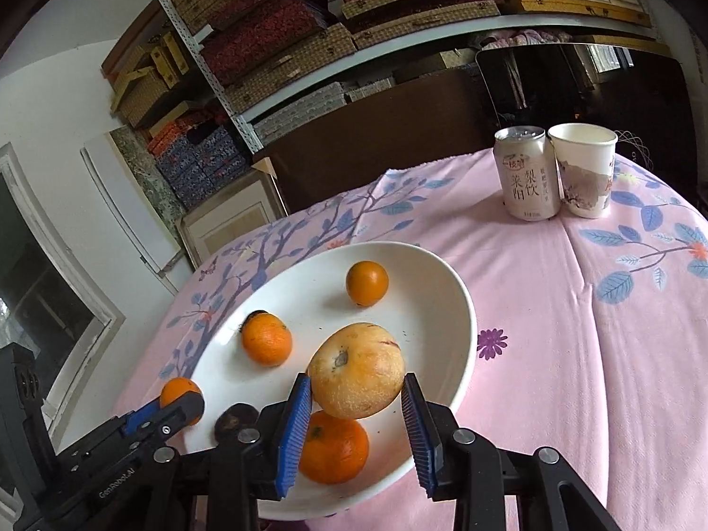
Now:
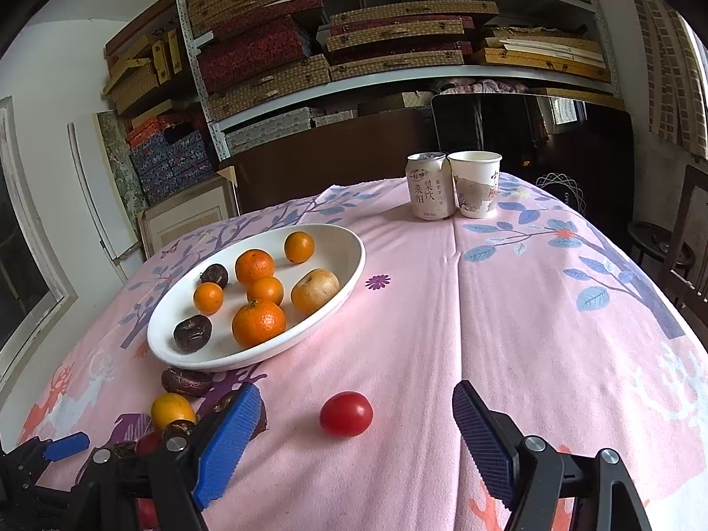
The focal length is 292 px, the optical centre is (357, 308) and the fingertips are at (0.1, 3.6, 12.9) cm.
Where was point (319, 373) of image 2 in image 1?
[421, 510]
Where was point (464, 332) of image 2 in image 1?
[612, 441]
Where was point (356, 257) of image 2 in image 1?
[459, 307]
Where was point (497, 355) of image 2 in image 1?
[648, 478]
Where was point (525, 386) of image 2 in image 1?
[668, 520]
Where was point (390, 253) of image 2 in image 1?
[495, 285]
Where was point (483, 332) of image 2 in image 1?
[634, 439]
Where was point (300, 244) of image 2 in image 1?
[368, 281]
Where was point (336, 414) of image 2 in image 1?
out of view
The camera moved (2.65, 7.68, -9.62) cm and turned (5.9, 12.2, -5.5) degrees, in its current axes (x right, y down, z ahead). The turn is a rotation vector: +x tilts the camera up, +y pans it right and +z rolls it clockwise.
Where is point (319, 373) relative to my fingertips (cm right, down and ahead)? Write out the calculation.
Same point in image 1: (421, 510)
Lens distortion: too large to triangulate
Depth by eye ≈ 21.6 cm
Right of the camera ≈ -2.9 cm
Down from the camera ≈ 5.0 cm
Offset = (right, down, depth) − fingertips = (-2.9, 5.0, 21.6) − (0.1, 3.6, 12.9) = (-3.0, 1.4, 8.7) cm
Between the fingers? no
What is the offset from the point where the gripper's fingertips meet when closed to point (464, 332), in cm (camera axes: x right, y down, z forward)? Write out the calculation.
Same point in image 1: (612, 441)
Lens distortion: too large to triangulate
Depth by eye ≈ 21.1 cm
Right of the camera ≈ 8.1 cm
Down from the camera ≈ 1.9 cm
Offset = (right, down, depth) − fingertips = (8.1, 1.9, 21.1) − (0.1, 3.6, 12.9) = (8.0, -1.7, 8.2) cm
Between the fingers? no
